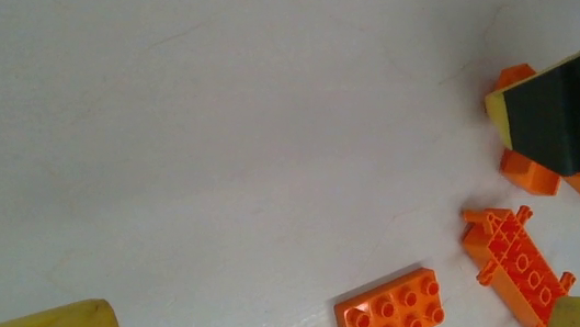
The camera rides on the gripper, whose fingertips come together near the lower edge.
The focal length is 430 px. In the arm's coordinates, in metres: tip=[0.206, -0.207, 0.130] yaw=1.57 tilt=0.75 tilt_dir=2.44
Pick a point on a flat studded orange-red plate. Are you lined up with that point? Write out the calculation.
Flat studded orange-red plate: pixel (390, 315)
Spot straight below the gripper: (199, 261)
Error right in the image ~ 0.097 m
Error up in the image ~ -0.034 m
Image right, in the arm's axes = (cos(yaw), sin(yaw)) = (cos(1.57), sin(1.57)) = (0.001, 1.000)
Image up, in the arm's axes = (-sin(yaw), cos(yaw)) = (-1.000, 0.001)
Move = error right * image right + error up * image up = 0.097 * (0.001, 1.000) + (-0.034) * (-1.000, 0.001) = (0.034, 0.097) m
Goal = tip + move = (0.206, -0.207) + (0.034, 0.097) = (0.240, -0.110) m
Length of the move = sqrt(0.034**2 + 0.097**2) = 0.103 m
Lined up (within 0.02 m)? 0.103 >= 0.02, so no
